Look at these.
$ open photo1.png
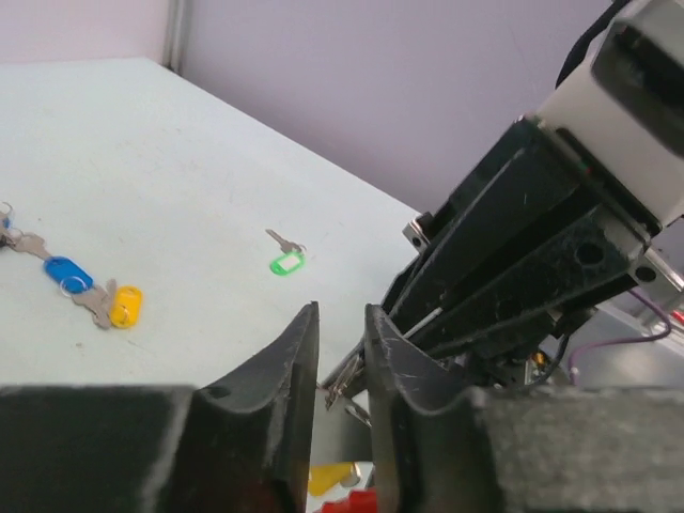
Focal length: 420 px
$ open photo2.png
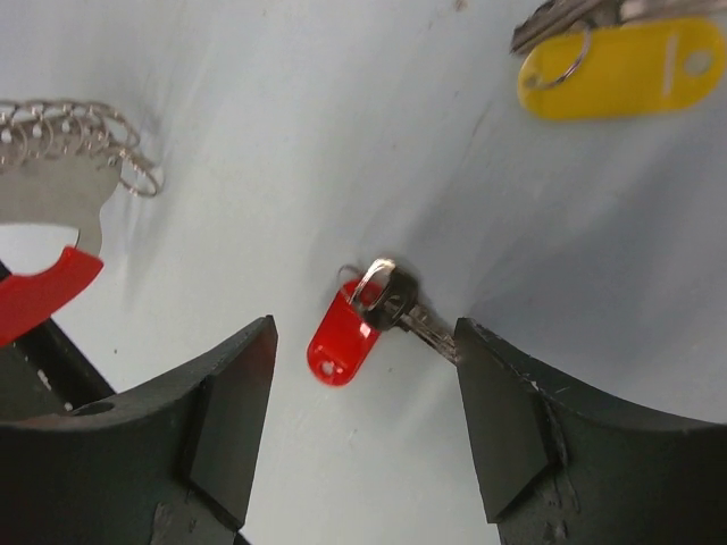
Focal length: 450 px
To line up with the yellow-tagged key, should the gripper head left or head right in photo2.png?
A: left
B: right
B
